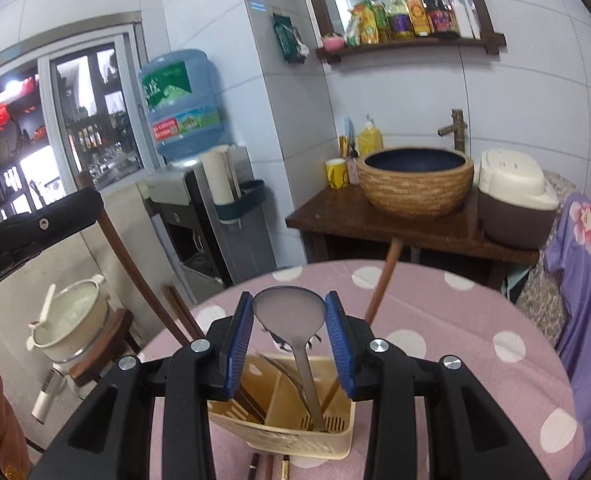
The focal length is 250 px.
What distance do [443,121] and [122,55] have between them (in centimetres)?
133.3

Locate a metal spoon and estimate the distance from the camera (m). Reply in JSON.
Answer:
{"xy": [290, 312], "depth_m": 0.116}

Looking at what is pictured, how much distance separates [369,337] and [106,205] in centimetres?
101.5

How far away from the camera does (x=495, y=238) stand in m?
0.459

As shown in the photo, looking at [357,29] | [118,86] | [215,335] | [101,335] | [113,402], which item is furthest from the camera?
[118,86]

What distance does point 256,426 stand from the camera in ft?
0.487

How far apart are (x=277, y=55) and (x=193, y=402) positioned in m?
0.914

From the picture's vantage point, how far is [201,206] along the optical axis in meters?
0.744

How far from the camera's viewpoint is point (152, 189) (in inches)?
32.47

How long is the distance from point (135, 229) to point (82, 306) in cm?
41.8

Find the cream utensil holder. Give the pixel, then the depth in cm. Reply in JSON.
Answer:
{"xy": [290, 440], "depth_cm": 16.3}

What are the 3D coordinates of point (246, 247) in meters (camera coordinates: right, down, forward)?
(-0.186, 0.028, 0.944)

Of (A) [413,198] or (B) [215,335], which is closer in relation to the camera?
(B) [215,335]

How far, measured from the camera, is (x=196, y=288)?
1.054 metres

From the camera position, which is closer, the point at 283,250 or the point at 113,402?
the point at 113,402

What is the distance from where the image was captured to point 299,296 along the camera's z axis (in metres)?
0.119

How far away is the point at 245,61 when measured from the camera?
2.133ft

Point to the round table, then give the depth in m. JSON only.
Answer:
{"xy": [473, 318], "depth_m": 0.332}

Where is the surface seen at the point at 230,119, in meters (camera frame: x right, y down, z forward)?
(-0.237, -0.442, 0.821)

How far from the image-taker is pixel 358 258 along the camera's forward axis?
0.863 meters
